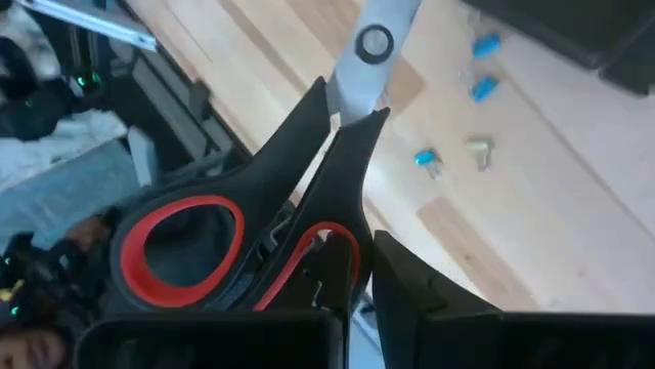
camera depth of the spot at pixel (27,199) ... 167.1 centimeters
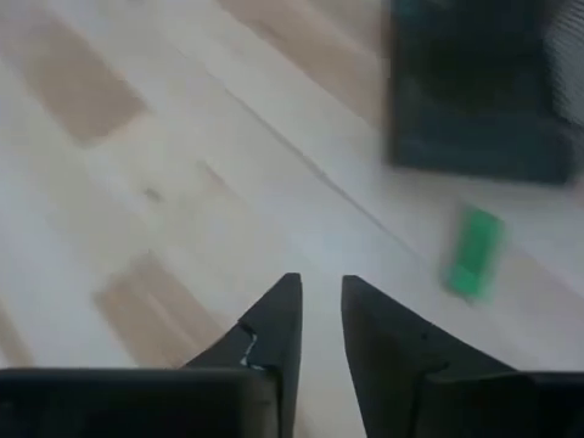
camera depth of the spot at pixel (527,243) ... 20.8 centimeters
